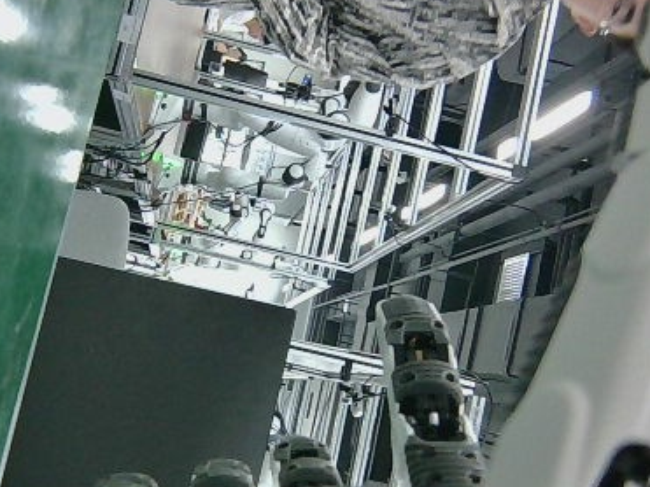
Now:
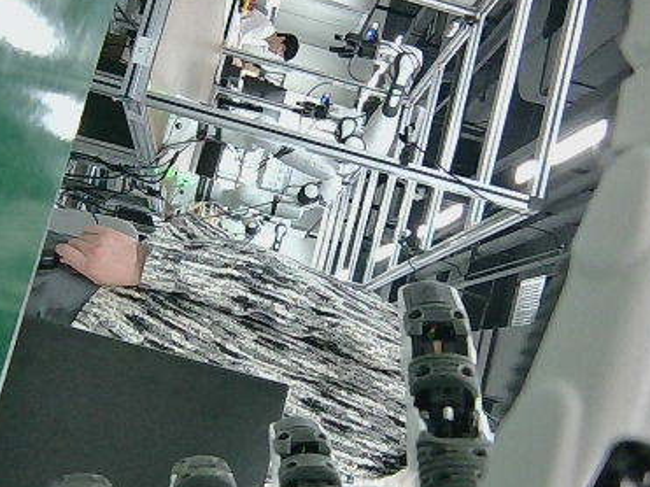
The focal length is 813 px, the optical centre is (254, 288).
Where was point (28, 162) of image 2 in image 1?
[95, 2]
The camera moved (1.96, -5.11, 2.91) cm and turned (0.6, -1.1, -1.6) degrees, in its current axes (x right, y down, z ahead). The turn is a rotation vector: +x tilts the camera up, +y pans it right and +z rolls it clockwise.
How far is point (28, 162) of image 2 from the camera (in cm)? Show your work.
Same point in image 1: (95, 2)
Lens distortion: small
Without the rotation = (95, 2) rotated by (-0.6, 1.1, 1.6) degrees = (120, 8)
Disparity in y = 8 - 162 = -154 px
Pixels from centre = 8 - 288 = -280 px
Depth = (focal length × move down - pixels from centre × move ahead) / disparity = (813 × (-5.11) - (-280) × 2.91) / (-154) = (-4154.43 - (-814.8)) / (-154) = -3339.63 / (-154) = 21.7 cm
